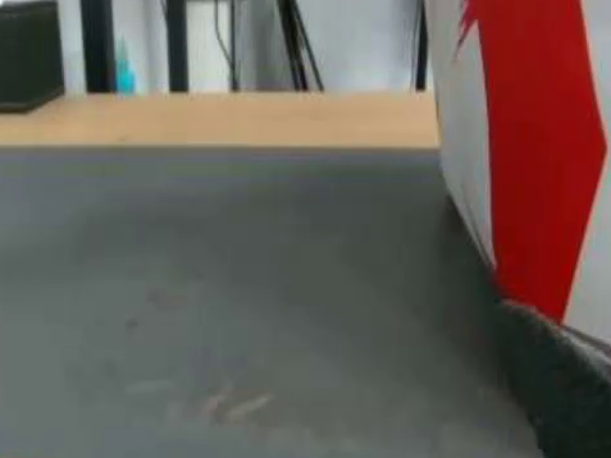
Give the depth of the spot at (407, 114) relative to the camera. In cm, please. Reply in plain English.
The camera sees the spot at (407, 114) at a depth of 70.8 centimeters.

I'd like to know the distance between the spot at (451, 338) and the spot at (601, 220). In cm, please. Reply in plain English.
The actual distance between the spot at (451, 338) and the spot at (601, 220) is close to 10.3 centimeters.

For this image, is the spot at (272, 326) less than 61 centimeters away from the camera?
yes

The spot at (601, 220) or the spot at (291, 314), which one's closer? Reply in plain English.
Comparing the spot at (291, 314) and the spot at (601, 220), the smaller distance from the camera belongs to the spot at (601, 220).

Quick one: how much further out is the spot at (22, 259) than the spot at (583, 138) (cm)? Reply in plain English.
The depth gap between the spot at (583, 138) and the farther spot at (22, 259) is 14.5 centimeters.

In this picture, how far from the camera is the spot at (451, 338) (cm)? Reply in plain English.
Measured from the camera, the spot at (451, 338) is 31.6 centimeters away.

